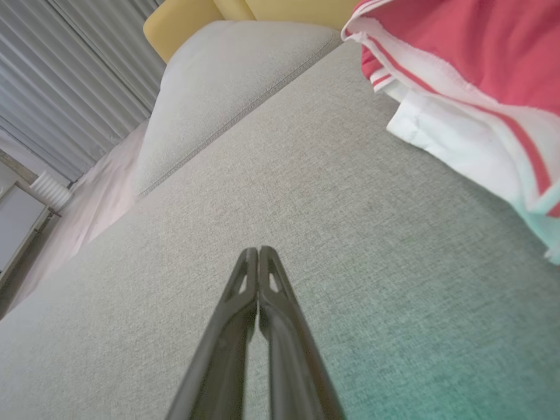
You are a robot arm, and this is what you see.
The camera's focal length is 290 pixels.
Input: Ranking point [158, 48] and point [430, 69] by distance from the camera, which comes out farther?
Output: My answer is point [158, 48].
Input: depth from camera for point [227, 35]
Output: I'd say 112.5 centimetres.
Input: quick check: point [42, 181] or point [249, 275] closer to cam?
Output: Point [249, 275] is closer to the camera.
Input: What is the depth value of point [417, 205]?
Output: Close to 15.3 centimetres.
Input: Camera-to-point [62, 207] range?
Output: Close to 285.8 centimetres.
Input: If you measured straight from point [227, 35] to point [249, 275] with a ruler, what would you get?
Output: About 125.6 centimetres apart.
